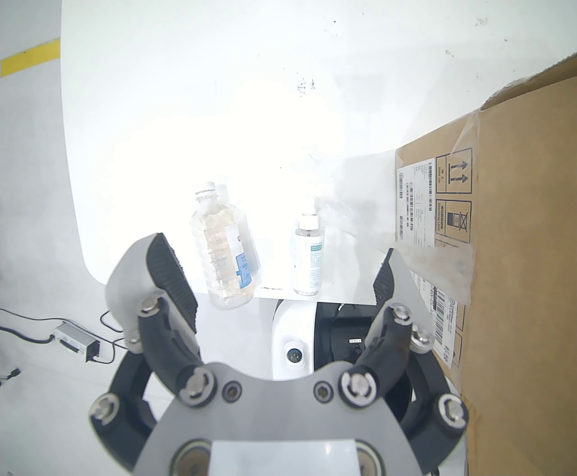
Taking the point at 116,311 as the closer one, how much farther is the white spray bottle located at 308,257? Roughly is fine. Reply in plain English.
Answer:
22 cm more distance.
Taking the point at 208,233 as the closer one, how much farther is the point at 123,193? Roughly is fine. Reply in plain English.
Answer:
7 cm more distance.
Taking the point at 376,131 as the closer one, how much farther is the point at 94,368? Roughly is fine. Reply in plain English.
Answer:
98 cm more distance.
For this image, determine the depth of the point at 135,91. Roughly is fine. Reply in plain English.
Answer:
That's 31 cm.
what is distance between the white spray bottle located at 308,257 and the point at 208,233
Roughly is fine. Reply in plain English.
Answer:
Just about 14 cm.
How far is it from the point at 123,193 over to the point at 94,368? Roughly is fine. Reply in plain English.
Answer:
The distance is about 156 cm.
